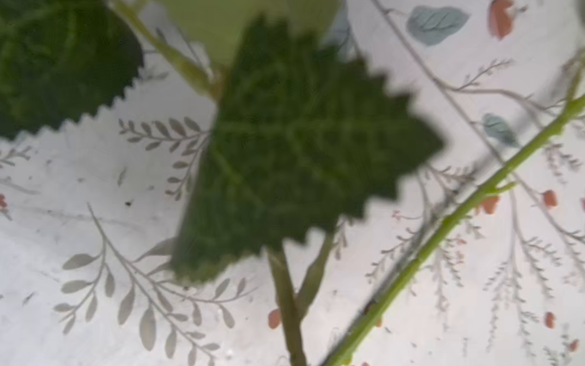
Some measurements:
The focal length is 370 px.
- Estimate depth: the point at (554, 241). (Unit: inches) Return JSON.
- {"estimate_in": 7.3}
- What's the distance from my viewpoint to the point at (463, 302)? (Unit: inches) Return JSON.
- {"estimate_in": 6.6}
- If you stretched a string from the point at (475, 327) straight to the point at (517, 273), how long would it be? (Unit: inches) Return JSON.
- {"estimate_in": 1.4}
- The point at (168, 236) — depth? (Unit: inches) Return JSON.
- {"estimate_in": 5.0}
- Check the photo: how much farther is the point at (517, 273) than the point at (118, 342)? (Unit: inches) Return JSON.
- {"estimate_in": 2.2}
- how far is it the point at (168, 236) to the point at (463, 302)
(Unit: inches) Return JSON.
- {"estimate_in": 5.4}
